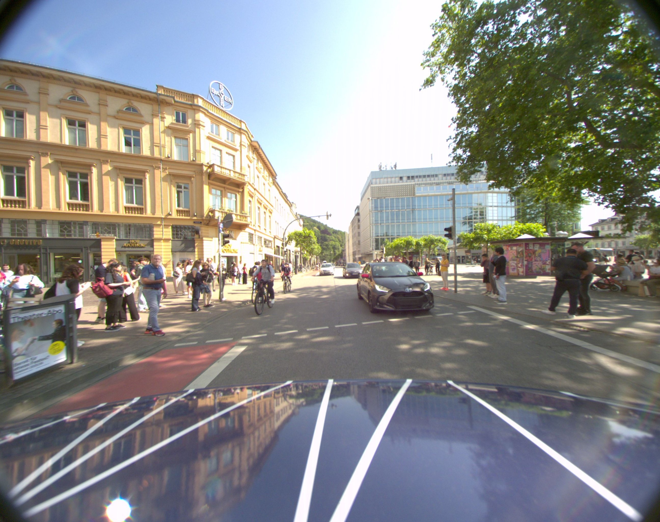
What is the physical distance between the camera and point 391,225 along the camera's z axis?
74.1 meters

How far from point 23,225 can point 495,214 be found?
93643mm

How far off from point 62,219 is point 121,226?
3292mm

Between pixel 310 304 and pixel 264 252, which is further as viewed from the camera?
pixel 264 252

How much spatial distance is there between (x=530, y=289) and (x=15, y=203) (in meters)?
33.3

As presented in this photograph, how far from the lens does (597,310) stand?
22.2 ft

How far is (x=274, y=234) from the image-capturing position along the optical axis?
3741cm

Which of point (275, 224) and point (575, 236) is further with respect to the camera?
point (275, 224)

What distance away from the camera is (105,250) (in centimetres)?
1838

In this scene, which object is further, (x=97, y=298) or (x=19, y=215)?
(x=19, y=215)

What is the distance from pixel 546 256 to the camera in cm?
1697

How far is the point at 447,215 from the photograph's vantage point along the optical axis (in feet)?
236

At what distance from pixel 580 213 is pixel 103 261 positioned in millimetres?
83841

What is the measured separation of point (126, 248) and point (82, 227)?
13.2ft

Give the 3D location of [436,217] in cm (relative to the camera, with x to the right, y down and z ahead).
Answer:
(3270, -1452, 7230)

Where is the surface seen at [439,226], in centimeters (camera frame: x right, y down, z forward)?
(3357, -1134, 7165)

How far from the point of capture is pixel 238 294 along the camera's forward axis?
12.7 meters

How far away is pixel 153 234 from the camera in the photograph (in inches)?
794

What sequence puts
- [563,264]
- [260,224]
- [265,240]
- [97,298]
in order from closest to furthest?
[97,298] < [563,264] < [260,224] < [265,240]

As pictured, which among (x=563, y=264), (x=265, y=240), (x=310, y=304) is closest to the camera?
(x=563, y=264)

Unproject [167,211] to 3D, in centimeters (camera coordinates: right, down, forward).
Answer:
(-1424, -451, 2013)

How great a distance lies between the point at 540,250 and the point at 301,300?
18.1 metres

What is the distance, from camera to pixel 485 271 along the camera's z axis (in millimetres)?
9173
